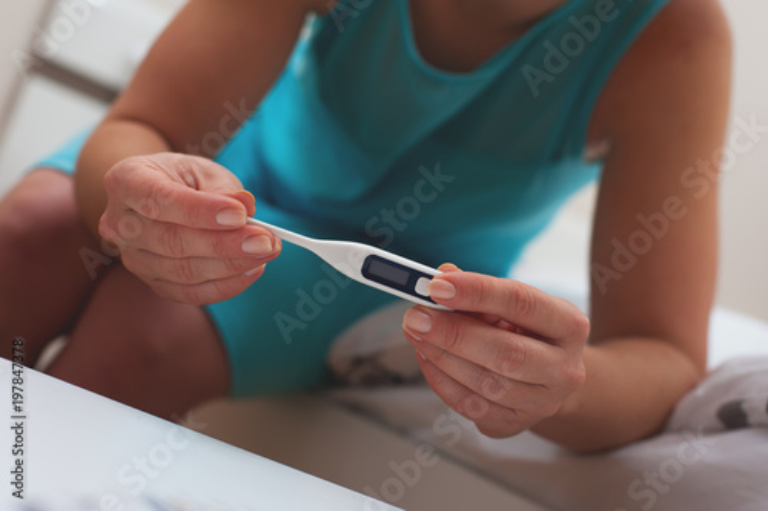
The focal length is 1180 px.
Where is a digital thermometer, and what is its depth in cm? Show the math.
Location: (367, 264)
Endpoints: (248, 220), (450, 309)
Size in the image = sqrt((450 - 248)^2 + (309 - 220)^2) = 221 px
Actual size: about 10.3 cm
Depth = focal length * actual size / size in the image = 1180 * 10.3 / 221 = 55.0 cm
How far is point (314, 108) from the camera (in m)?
0.80
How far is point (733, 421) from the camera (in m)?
0.70
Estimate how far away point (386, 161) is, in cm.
78.0
